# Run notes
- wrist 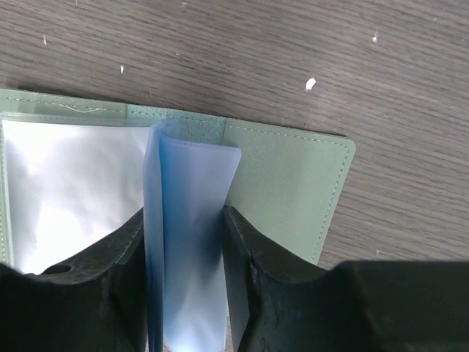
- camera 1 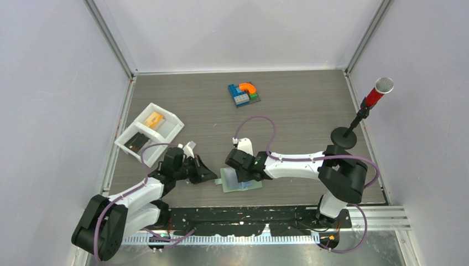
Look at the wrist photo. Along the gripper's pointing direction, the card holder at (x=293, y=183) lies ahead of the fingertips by one centimetre.
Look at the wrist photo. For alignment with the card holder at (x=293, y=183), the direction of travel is right.
